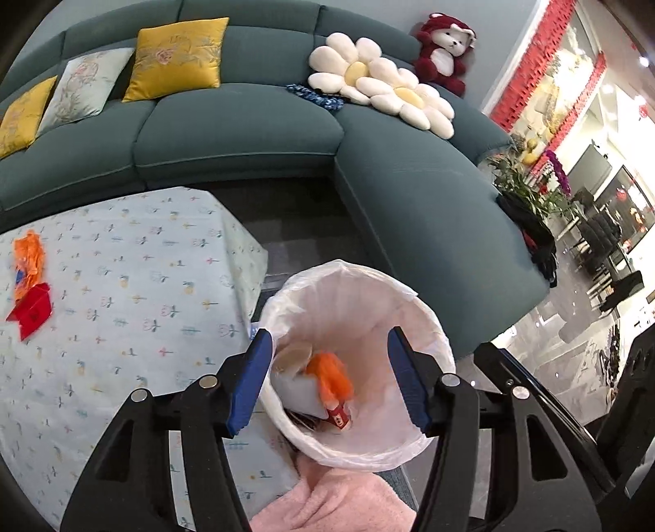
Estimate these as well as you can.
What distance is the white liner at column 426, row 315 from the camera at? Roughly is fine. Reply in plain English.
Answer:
It's about 33 cm away.
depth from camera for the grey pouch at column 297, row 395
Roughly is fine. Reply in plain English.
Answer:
It's 34 cm away.
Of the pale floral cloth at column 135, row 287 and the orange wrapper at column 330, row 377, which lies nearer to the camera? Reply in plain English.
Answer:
The pale floral cloth, it seems.
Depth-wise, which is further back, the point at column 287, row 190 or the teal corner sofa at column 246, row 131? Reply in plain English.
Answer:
Farther: the point at column 287, row 190
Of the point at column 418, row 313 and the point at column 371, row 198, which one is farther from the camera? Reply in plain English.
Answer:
The point at column 371, row 198 is farther.
